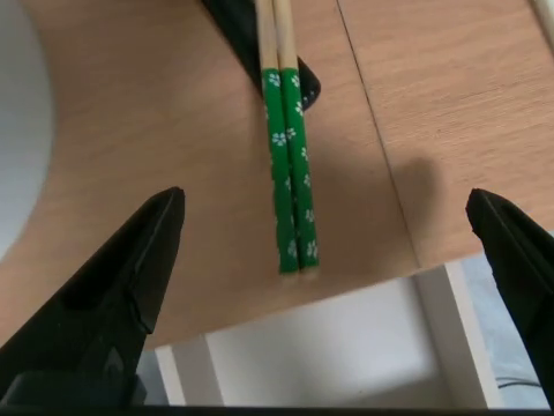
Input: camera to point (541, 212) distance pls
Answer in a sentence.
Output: Seen from the camera, point (541, 212) lies at a depth of 0.155 metres.
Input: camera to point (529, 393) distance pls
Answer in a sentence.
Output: Seen from the camera, point (529, 393) lies at a depth of 0.857 metres.
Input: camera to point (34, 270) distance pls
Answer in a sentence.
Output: Seen from the camera, point (34, 270) lies at a depth of 0.163 metres.
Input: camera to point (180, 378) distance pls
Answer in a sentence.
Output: Seen from the camera, point (180, 378) lies at a depth of 0.447 metres.
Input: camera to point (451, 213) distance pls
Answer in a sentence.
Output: Seen from the camera, point (451, 213) lies at a depth of 0.157 metres.
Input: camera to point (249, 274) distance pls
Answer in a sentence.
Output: Seen from the camera, point (249, 274) lies at a depth of 0.160 metres.
